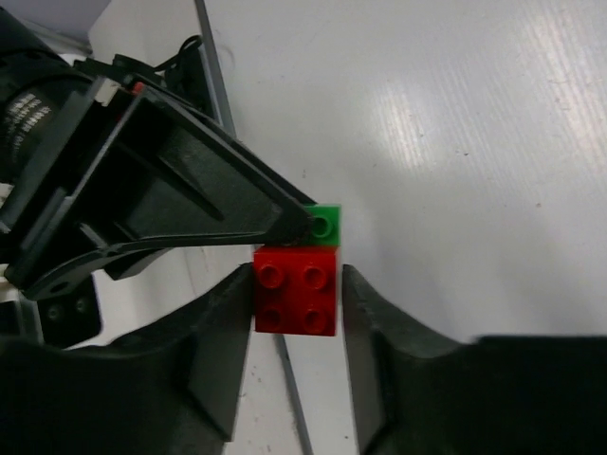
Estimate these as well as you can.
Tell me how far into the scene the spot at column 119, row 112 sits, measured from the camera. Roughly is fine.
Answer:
roughly 0.14 m
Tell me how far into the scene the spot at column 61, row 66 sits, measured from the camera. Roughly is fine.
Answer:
roughly 0.18 m
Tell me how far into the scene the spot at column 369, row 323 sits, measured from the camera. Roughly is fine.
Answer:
roughly 0.09 m
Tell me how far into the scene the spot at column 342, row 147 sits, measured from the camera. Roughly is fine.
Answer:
roughly 0.38 m
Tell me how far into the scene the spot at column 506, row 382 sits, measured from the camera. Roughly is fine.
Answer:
roughly 0.03 m
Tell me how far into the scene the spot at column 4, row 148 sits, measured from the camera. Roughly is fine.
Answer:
roughly 0.16 m
